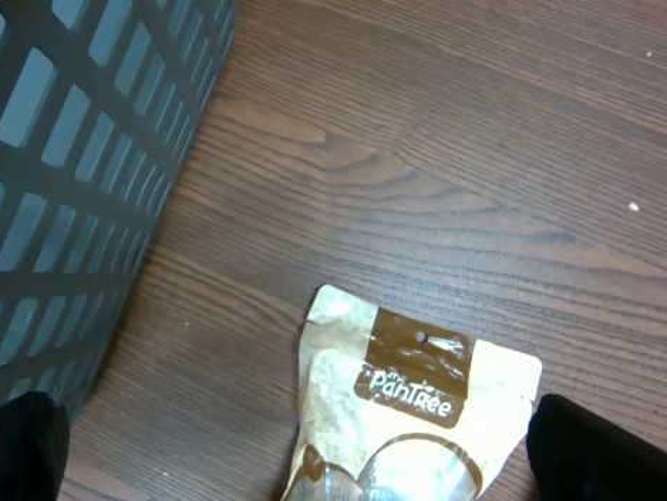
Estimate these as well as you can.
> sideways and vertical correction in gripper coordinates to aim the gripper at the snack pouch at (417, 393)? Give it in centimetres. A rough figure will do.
The sideways and vertical offset from the gripper's axis to the snack pouch at (417, 393) is 9 cm to the right and 14 cm down.
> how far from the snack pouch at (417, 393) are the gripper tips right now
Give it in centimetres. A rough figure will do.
My estimate: 23 cm.
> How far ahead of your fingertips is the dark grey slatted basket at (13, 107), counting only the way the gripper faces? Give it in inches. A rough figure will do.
Around 2 in to go.
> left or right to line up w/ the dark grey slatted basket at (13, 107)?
My answer: left.
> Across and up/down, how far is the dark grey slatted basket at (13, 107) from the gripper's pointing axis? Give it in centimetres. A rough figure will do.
It's 7 cm to the left and 5 cm up in the gripper's frame.
